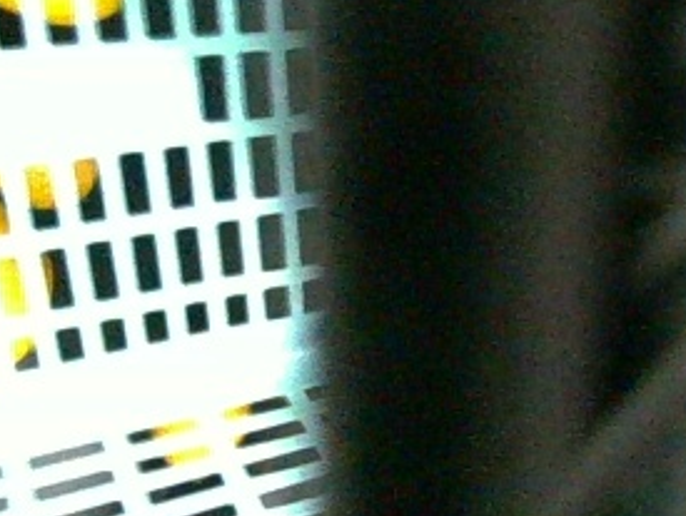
- Is it more than 10 centimetres from the camera to the point at 101,148? True or false?
= true
- How far do you reckon the point at 205,213 is from the point at 96,88? (Unit: cm) Digits only.
= 4.9
- I'm wondering how far the point at 140,193 is from the point at 111,439. (Unit: cm) Digits only.
= 7.9
- dist the point at 56,482 to the point at 101,148? (Unit: cm) Digits only.
= 10.1
- What's the range from the camera to the point at 23,492? (Unit: cm) Digits only.
= 31.4
- depth of the point at 111,439
(Unit: cm) Digits only.
= 32.9
- Depth of the point at 56,482 from the viewer? (Unit: cm) Digits only.
= 31.7
